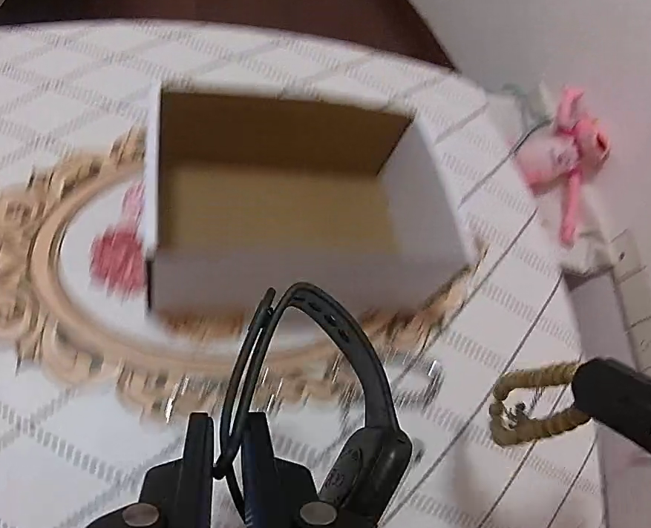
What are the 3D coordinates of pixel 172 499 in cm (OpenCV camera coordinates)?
(-3.2, 5.2, 8.6)

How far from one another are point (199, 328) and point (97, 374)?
0.064 metres

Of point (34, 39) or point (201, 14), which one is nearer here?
point (34, 39)

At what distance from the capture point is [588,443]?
12.44 inches

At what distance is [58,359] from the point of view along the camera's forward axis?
21.3cm

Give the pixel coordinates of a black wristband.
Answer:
(339, 367)

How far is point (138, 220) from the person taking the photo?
271 mm

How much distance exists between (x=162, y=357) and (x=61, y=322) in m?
0.063

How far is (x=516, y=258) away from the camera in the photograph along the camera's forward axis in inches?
14.78

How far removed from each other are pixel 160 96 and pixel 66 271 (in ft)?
0.391

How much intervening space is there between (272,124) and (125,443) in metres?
0.214

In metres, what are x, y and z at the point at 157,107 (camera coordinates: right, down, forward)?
(-0.089, -0.090, 0.231)

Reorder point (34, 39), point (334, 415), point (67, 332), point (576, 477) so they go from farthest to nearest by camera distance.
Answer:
point (34, 39) → point (576, 477) → point (334, 415) → point (67, 332)

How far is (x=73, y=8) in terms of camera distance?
3.320 ft

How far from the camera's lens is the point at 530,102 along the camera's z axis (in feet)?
3.019

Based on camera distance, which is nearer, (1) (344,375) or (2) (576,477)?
(1) (344,375)

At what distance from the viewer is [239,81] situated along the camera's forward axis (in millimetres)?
366

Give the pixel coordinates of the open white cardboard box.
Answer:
[295,195]

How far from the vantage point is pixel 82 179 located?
0.271m
